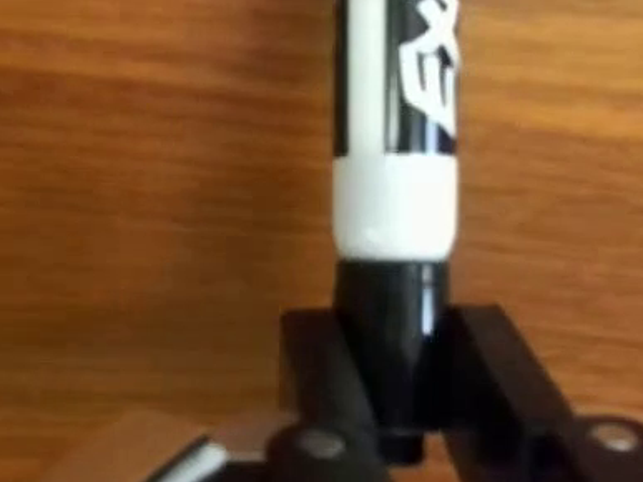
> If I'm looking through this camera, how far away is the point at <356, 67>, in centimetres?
~17 cm
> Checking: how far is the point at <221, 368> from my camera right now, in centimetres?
~22 cm
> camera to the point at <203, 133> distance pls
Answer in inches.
~8 in
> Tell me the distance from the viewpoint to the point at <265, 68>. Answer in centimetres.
~21 cm
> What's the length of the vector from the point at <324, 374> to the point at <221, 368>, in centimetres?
~7 cm
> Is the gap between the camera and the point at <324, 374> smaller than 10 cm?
nope
